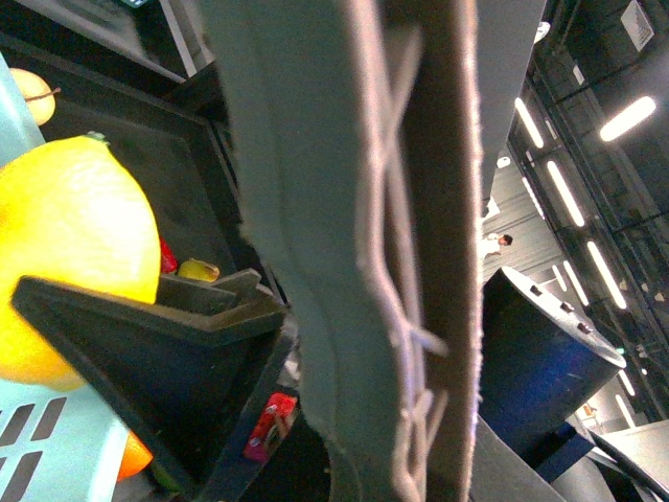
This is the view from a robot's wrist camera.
**Question:** Is the camera more than 30 cm away from the lemon @ (x=63, y=261)?
A. No
B. Yes
**Answer:** A.

**Question:** What's the range from the camera to the surface at (x=145, y=437)?
A. 6.9 cm
B. 37.2 cm
C. 12.2 cm
D. 21.3 cm
**Answer:** C.

**Question:** What's the depth to the surface at (x=112, y=258)?
A. 13.0 cm
B. 8.0 cm
C. 3.0 cm
D. 4.9 cm
**Answer:** A.

**Question:** Which one's further back, the surface at (x=315, y=77) or the surface at (x=189, y=389)?
A. the surface at (x=189, y=389)
B. the surface at (x=315, y=77)
**Answer:** A.

**Question:** Need depth of the surface at (x=198, y=352) from the camera.
A. 3.1 cm
B. 12.1 cm
C. 6.1 cm
**Answer:** B.

**Question:** Figure out whether the surface at (x=87, y=260) or the surface at (x=534, y=342) is nearer the camera.
A. the surface at (x=87, y=260)
B. the surface at (x=534, y=342)
**Answer:** A.

**Question:** How far are the lemon @ (x=63, y=261) and the surface at (x=198, y=352) from each other?
A. 14.1 cm
B. 4.9 cm
C. 24.0 cm
D. 8.3 cm
**Answer:** B.

